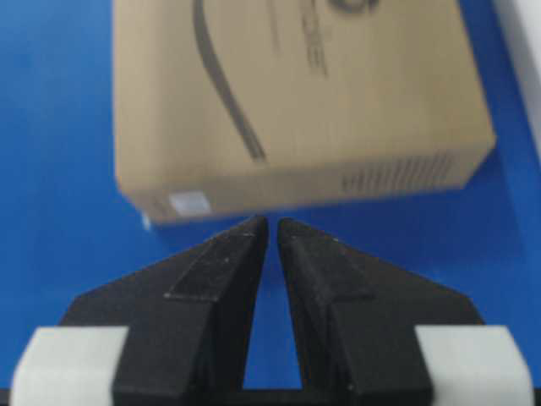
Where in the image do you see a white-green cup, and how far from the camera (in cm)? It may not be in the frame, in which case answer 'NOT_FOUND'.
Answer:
NOT_FOUND
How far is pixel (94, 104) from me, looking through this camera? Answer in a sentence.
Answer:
In camera coordinates, pixel (94, 104) has a depth of 38.6 cm.
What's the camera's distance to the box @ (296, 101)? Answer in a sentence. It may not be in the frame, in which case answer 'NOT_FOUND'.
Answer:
The box @ (296, 101) appears at a camera distance of 30.3 cm.
